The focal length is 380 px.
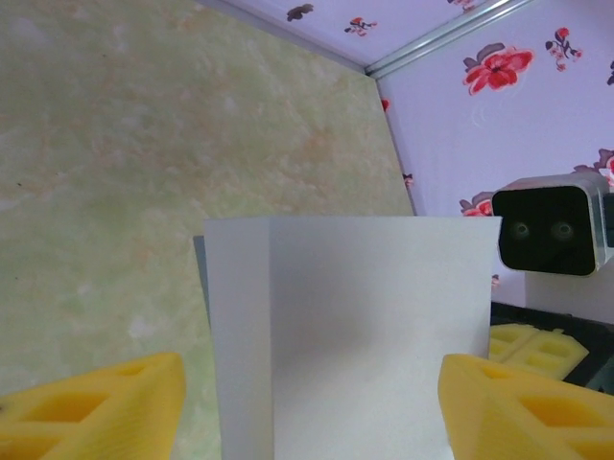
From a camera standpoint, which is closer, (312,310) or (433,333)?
(312,310)

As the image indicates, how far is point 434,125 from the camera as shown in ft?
2.57

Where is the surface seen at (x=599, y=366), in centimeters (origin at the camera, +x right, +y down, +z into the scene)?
(9.8, 4.6, 12.6)

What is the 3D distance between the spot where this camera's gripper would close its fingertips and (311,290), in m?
0.01

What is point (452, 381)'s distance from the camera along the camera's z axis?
0.284ft

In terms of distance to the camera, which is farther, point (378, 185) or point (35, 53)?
point (378, 185)

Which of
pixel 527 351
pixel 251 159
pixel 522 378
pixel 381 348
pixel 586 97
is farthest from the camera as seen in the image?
pixel 586 97

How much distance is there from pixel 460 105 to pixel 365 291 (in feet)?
2.49

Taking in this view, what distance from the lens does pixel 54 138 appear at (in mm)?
257

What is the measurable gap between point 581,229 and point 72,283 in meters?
0.28

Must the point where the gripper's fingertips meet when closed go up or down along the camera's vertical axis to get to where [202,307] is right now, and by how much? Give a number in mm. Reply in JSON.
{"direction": "down", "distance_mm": 36}

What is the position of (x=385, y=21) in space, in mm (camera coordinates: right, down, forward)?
(135, -359, 644)

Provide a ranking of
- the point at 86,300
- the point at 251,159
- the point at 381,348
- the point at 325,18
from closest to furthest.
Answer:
the point at 381,348, the point at 86,300, the point at 251,159, the point at 325,18

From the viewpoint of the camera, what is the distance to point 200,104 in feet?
1.22

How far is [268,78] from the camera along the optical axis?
1.569 ft

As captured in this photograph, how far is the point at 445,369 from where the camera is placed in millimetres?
91

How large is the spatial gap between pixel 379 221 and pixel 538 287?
0.13 m

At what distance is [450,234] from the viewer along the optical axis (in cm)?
11.5

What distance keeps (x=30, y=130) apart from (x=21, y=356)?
143 millimetres

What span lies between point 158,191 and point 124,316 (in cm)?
10.5

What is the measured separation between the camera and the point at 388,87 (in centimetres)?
82.3

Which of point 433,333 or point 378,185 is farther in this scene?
point 378,185

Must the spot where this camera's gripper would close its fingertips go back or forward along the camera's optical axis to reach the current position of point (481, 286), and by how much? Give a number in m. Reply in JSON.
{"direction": "forward", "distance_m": 0.031}

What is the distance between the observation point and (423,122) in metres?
0.80

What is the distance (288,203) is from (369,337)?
35.5 centimetres

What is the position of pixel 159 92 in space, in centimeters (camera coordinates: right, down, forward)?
(-13.3, -12.4, 33.8)

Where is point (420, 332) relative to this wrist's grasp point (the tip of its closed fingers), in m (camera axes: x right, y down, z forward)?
(0.033, 0.001, 0.019)
